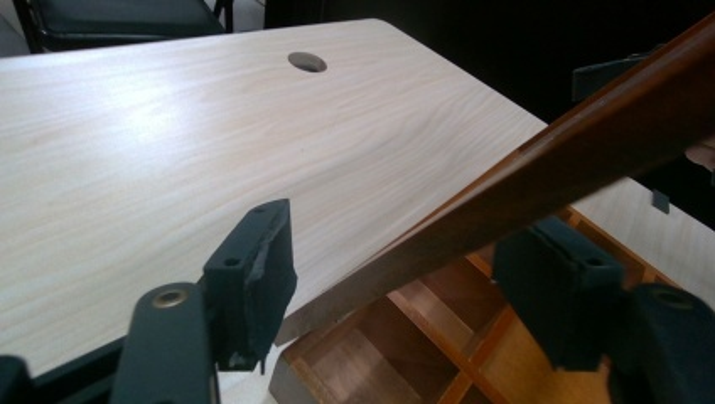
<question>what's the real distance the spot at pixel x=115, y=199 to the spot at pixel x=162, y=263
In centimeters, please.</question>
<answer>Looks like 6.3 centimeters.</answer>
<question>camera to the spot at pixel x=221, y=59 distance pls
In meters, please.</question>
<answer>Somewhere near 0.403 meters.</answer>
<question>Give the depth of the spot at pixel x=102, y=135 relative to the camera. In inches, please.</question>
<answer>It's roughly 11.1 inches from the lens.</answer>
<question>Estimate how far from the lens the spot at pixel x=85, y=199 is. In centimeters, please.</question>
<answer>Roughly 24.2 centimeters from the viewpoint.</answer>
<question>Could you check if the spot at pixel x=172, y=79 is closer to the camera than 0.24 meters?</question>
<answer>Nope.</answer>
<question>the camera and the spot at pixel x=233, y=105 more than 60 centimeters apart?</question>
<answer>Nope.</answer>
